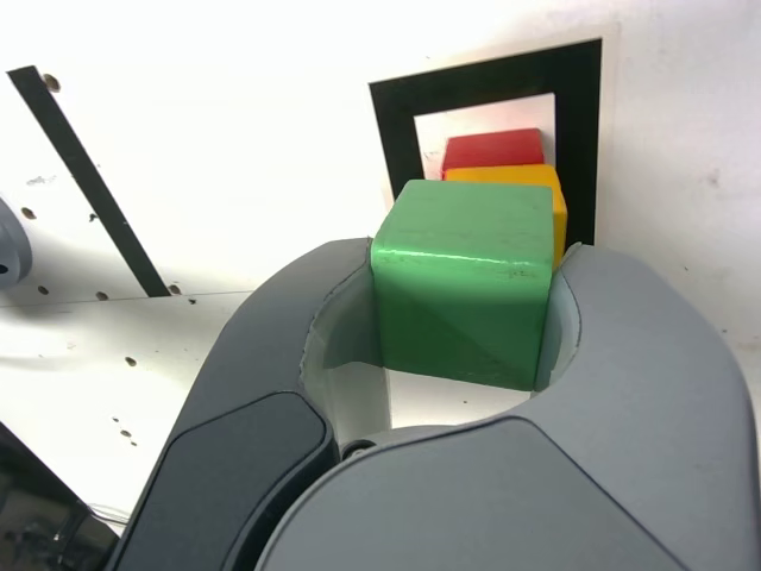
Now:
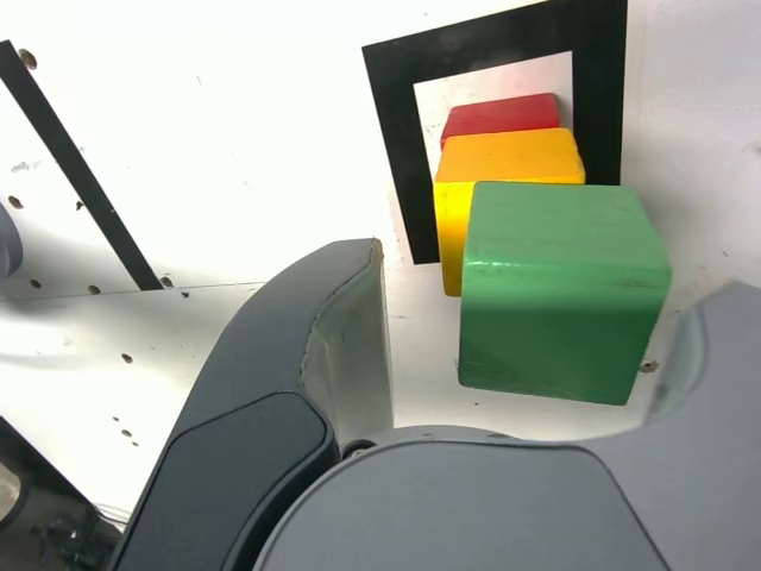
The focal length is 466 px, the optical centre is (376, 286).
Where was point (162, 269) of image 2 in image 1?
[171, 277]
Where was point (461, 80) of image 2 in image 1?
[458, 114]
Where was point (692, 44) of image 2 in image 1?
[656, 92]
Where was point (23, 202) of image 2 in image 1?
[36, 213]
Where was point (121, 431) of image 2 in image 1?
[120, 431]
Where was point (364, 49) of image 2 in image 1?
[371, 85]
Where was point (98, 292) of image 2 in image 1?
[105, 298]
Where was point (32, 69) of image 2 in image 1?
[55, 92]
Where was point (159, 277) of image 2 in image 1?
[168, 285]
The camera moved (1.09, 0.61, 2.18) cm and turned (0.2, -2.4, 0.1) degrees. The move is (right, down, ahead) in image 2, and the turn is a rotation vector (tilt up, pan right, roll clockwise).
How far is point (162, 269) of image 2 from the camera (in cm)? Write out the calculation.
Match in image 1: (171, 277)
Lens distortion: small
With the camera's turn undone = (171, 277) rotated by (-0.2, 2.4, -0.1) degrees = (194, 279)
Disparity in x = 194 − 162 = 32 px
Pixels from centre = 194 − 376 = -182 px
Depth = (focal length × move right − pixels from centre × move ahead) / disparity = (466 × 1.09 − (-182) × 2.18) / 32 = (507.94 − (-396.76)) / 32 = 904.7 / 32 = 28.3 cm
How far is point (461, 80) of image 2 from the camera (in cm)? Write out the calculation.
Match in image 1: (458, 114)
Lens distortion: small
With the camera's turn undone = (458, 114) rotated by (-0.2, 2.4, -0.1) degrees = (478, 114)
Disparity in y = 114 − 80 = 34 px
Pixels from centre = 114 − 286 = -172 px
Depth = (focal length × move down − pixels from centre × move ahead) / disparity = (466 × 0.61 − (-172) × 2.18) / 34 = (284.26 − (-374.96)) / 34 = 659.22 / 34 = 19.4 cm
